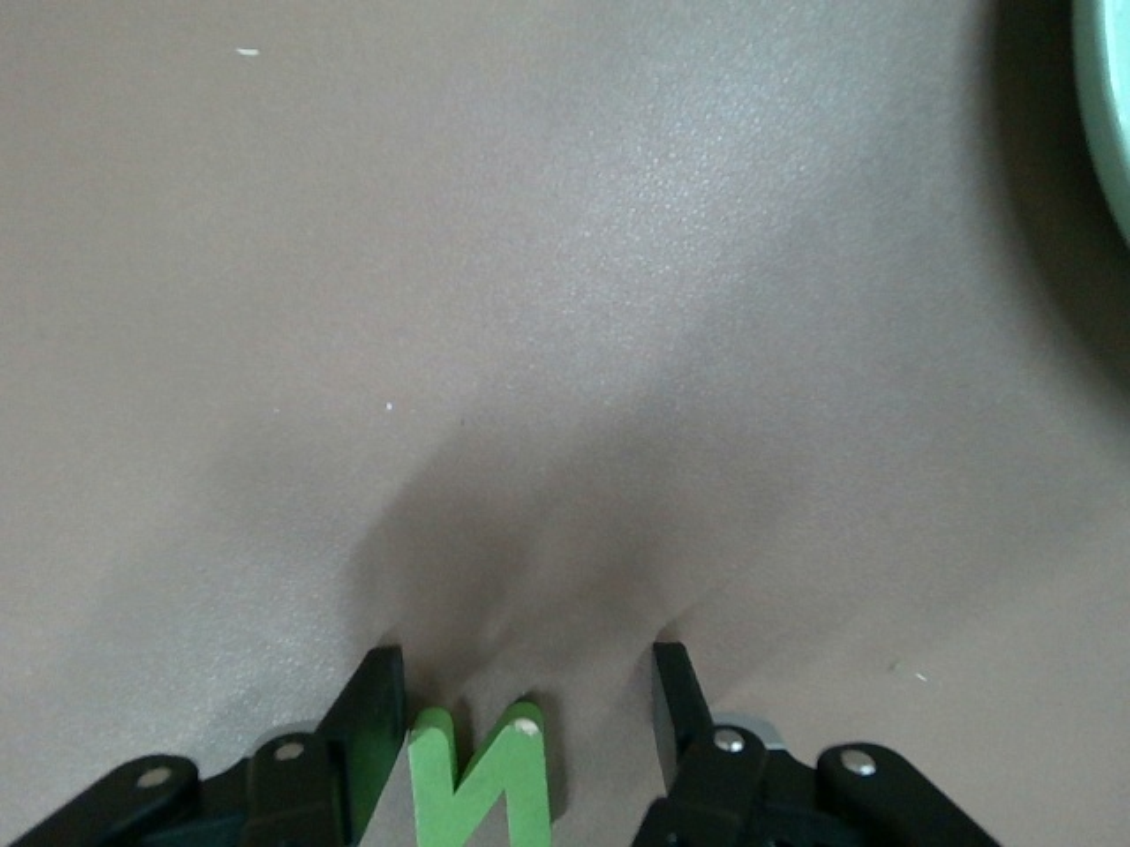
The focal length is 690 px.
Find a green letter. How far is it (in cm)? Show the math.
Pixel: (507, 766)
Edges: (412, 782), (546, 773)
Span in the image = √((546 − 412)² + (782 − 773)²) = 134 px
Physical span ≈ 2.9 cm
Depth = focal length × physical span / span in the image = 690 × 2.9 / 134 = 14.9 cm
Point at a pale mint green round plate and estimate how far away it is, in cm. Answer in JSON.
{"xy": [1097, 74], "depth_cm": 11.7}
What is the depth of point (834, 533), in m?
0.151
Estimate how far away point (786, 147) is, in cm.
14.5
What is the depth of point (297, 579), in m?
0.153
